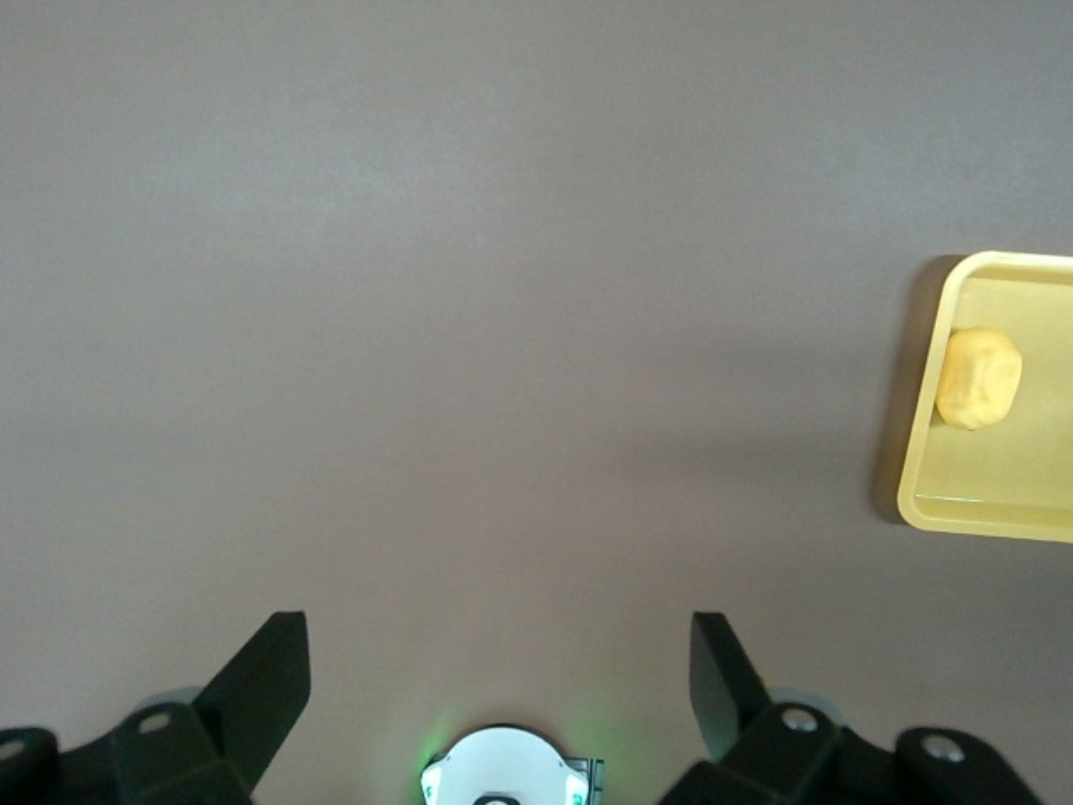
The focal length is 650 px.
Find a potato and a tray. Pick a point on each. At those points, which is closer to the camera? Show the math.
Potato: pixel (978, 378), depth ≈ 57.0 cm
Tray: pixel (990, 510), depth ≈ 62.8 cm
Depths: 57.0 < 62.8
Answer: potato
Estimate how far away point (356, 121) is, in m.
0.580
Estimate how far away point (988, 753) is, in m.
0.096
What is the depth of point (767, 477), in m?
0.633
